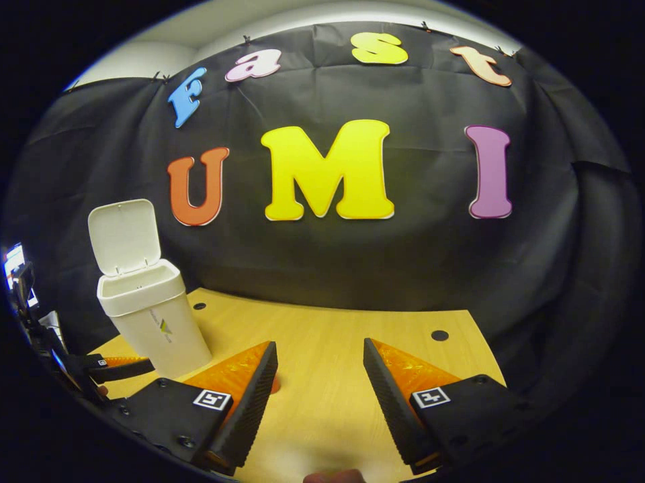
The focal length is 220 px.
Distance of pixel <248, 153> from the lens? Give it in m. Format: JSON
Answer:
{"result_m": 0.582}
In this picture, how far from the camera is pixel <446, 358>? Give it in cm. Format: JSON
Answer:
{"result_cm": 39.4}
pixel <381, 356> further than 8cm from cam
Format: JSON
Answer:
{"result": true}
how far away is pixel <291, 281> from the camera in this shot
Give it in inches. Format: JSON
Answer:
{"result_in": 26.3}
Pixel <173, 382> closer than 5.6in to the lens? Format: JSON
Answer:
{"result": true}
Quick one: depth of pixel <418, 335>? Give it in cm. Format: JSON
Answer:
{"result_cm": 51.0}
